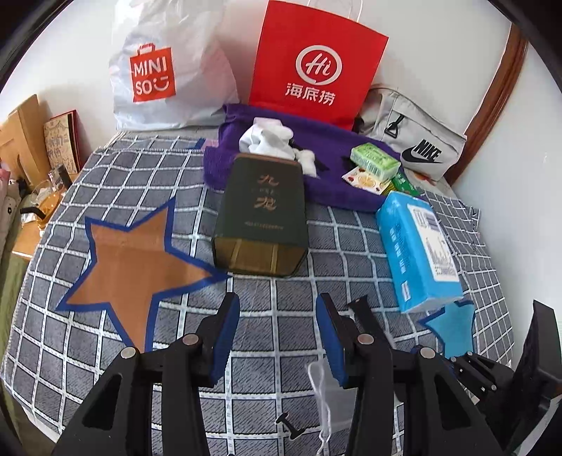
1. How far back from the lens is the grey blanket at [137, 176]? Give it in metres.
0.254 m
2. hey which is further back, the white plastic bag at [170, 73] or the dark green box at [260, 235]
the white plastic bag
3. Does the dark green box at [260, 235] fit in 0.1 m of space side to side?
yes
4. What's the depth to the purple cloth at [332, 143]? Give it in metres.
0.401 m
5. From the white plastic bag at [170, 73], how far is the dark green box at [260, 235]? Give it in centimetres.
29.2 cm
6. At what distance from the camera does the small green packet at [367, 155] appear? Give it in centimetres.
30.9 cm
